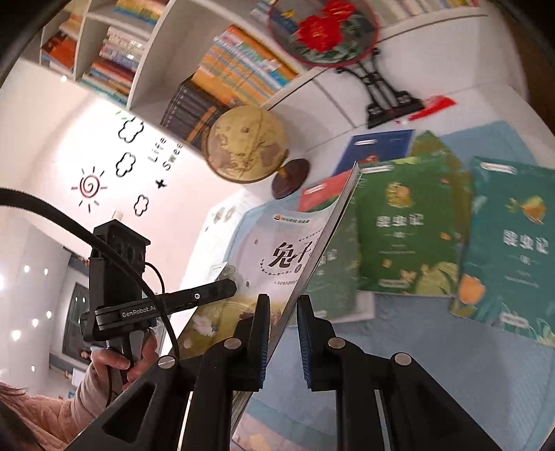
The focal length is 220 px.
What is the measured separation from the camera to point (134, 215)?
61.65 inches

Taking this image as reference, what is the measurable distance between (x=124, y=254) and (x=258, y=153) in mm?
370

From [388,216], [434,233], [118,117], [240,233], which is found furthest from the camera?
[118,117]

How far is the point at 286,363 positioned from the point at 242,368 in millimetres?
295

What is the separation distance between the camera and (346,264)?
0.319m

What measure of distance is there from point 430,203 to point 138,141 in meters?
2.239

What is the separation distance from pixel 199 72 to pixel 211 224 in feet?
2.196

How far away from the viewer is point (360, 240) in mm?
320

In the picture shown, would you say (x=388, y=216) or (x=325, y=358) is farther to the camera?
(x=388, y=216)

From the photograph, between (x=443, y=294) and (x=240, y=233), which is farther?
(x=240, y=233)

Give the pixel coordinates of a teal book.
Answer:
(513, 250)

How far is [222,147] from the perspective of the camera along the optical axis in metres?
0.464

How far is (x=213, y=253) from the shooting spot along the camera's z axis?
30.97 inches

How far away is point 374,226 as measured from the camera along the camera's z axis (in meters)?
0.311

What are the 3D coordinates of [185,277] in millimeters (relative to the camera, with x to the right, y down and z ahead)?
(-415, 227, 899)

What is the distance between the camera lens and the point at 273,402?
0.894 ft

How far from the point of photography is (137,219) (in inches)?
62.15

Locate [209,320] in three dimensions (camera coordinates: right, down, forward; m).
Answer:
(-0.055, 0.075, 0.155)
